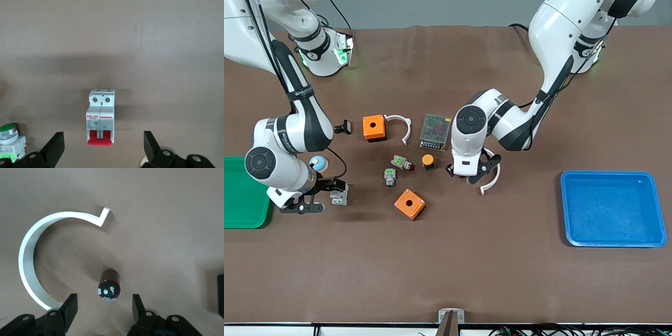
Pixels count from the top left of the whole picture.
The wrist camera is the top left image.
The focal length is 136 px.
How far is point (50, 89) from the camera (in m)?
0.236
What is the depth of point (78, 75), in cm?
22.8
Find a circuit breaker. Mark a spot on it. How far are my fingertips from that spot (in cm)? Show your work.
Where the fingertips would meet: at (103, 133), depth ≈ 16.4 cm
Circuit breaker: at (100, 117), depth ≈ 17.9 cm
Ahead = object depth - fingertip depth = 17.9 - 16.4 = 1.5 cm
Right of the fingertips ≈ -0.5 cm
Down from the fingertips ≈ -1.6 cm
Distance = √(ahead² + right² + down²) = √(1.5² + (-0.5)² + (-1.6)²) = 2.2 cm
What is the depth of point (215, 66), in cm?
21.7
